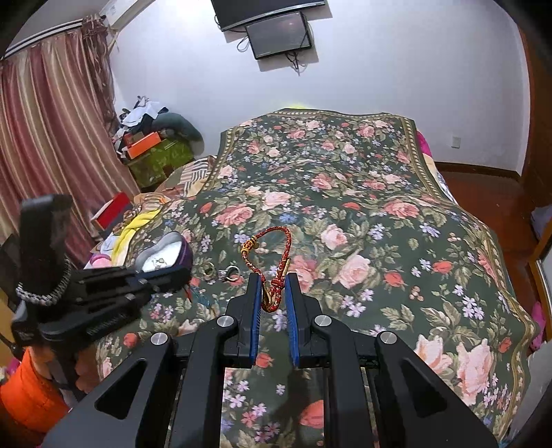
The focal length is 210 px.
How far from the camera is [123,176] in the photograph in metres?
1.54

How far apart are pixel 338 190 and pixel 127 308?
1.346ft

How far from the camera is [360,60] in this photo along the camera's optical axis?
965mm

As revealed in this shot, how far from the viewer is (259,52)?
41.37 inches

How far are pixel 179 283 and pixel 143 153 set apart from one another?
5.443 ft

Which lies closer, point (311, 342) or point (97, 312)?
point (311, 342)

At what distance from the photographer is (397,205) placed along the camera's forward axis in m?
0.26

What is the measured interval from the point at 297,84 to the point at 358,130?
0.89 metres

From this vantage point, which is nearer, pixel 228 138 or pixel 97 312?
pixel 97 312

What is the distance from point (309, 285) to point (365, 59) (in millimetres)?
1476

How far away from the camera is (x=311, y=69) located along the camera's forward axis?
112.1cm

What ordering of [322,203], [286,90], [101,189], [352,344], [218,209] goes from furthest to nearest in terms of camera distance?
1. [101,189]
2. [286,90]
3. [218,209]
4. [322,203]
5. [352,344]

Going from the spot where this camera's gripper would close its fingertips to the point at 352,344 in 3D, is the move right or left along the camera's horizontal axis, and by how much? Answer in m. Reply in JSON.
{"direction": "right", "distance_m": 0.028}

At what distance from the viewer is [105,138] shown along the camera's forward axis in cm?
136.3

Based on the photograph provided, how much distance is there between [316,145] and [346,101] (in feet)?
2.98

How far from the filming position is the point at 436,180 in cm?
48.3

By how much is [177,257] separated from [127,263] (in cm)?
20.5

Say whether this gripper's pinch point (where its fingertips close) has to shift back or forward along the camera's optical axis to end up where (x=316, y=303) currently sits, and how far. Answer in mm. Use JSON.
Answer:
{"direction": "back", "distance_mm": 38}

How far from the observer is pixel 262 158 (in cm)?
68.8

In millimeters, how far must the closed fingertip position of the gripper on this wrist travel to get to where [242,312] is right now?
47

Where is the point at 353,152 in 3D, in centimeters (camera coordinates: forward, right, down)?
(60.3, 26.6, -23.9)

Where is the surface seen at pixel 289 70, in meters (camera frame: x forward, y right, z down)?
(1.164, 0.139, -1.080)

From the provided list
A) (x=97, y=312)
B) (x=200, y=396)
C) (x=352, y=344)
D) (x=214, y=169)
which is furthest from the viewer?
(x=214, y=169)

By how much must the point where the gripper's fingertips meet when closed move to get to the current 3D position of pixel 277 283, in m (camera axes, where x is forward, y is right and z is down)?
(-0.002, 0.004, -0.003)

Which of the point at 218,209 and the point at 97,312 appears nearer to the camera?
the point at 97,312

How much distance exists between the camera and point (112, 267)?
0.620 ft

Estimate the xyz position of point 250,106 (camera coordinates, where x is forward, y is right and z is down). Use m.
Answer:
(1.431, -0.136, -0.923)
